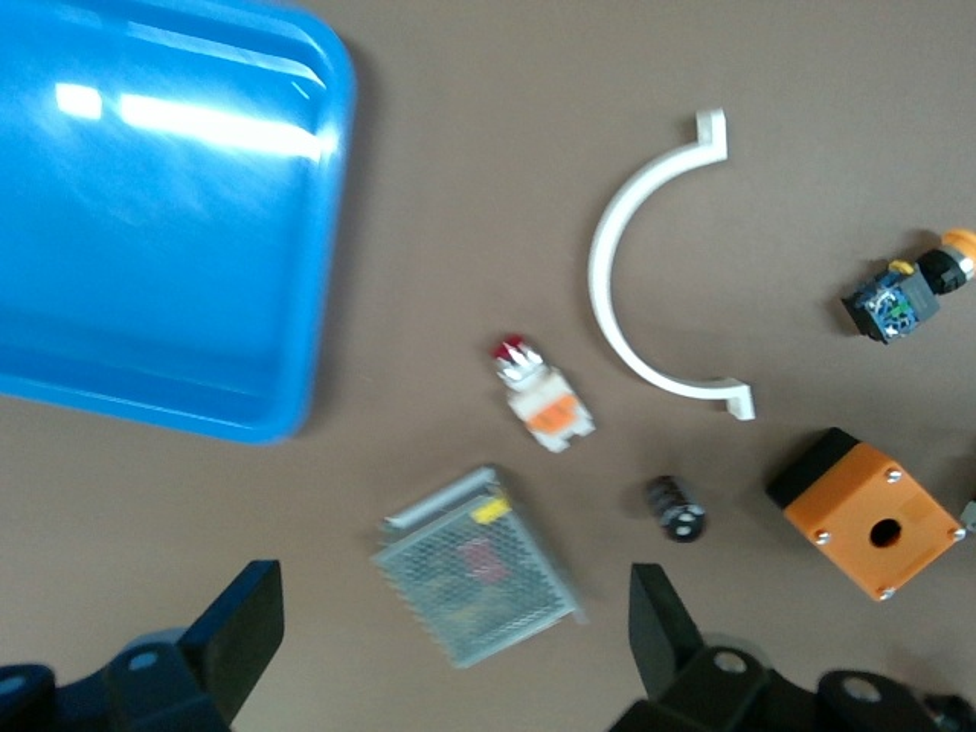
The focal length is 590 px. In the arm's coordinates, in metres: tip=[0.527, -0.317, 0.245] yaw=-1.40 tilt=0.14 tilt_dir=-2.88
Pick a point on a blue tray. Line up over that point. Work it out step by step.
Blue tray: at (174, 141)
Spot straight below the gripper: (473, 378)
Gap right in the image ≈ -0.185 m
Gap up in the image ≈ 0.159 m
Image right, in the arm's axes = (cos(yaw), sin(yaw)) = (cos(-1.40), sin(-1.40)) = (0.170, -0.985)
Image up, in the arm's axes = (-sin(yaw), cos(yaw)) = (0.985, 0.170)
Move = gap right × image right + gap up × image up = -0.185 × (0.170, -0.985) + 0.159 × (0.985, 0.170) = (0.125, 0.209) m
New position = tip + move = (0.527, -0.317) + (0.125, 0.209) = (0.652, -0.108) m
Distance to move = √(0.125² + 0.209²) = 0.244 m
Lined up to begin with (within 0.02 m)? 0.244 ≥ 0.02, so no
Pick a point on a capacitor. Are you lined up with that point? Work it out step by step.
Capacitor: at (679, 514)
Spot straight below the gripper: (473, 378)
Gap right in the image ≈ 0.135 m
Gap up in the image ≈ -0.084 m
Image right, in the arm's axes = (cos(yaw), sin(yaw)) = (cos(-1.40), sin(-1.40)) = (0.170, -0.985)
Image up, in the arm's axes = (-sin(yaw), cos(yaw)) = (0.985, 0.170)
Move = gap right × image right + gap up × image up = 0.135 × (0.170, -0.985) + (-0.084) × (0.985, 0.170) = (-0.060, -0.147) m
New position = tip + move = (0.527, -0.317) + (-0.060, -0.147) = (0.467, -0.464) m
Distance to move = √((-0.060)² + (-0.147)²) = 0.159 m
Lined up (within 0.02 m)? 0.159 ≥ 0.02, so no
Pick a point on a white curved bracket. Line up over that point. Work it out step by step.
White curved bracket: at (709, 151)
Spot straight below the gripper: (473, 378)
Gap right in the image ≈ 0.145 m
Gap up in the image ≈ 0.145 m
Image right, in the arm's axes = (cos(yaw), sin(yaw)) = (cos(-1.40), sin(-1.40)) = (0.170, -0.985)
Image up, in the arm's axes = (-sin(yaw), cos(yaw)) = (0.985, 0.170)
Move = gap right × image right + gap up × image up = 0.145 × (0.170, -0.985) + 0.145 × (0.985, 0.170) = (0.167, -0.118) m
New position = tip + move = (0.527, -0.317) + (0.167, -0.118) = (0.694, -0.435) m
Distance to move = √(0.167² + (-0.118)²) = 0.204 m
Lined up to begin with (within 0.02 m)? 0.204 ≥ 0.02, so no
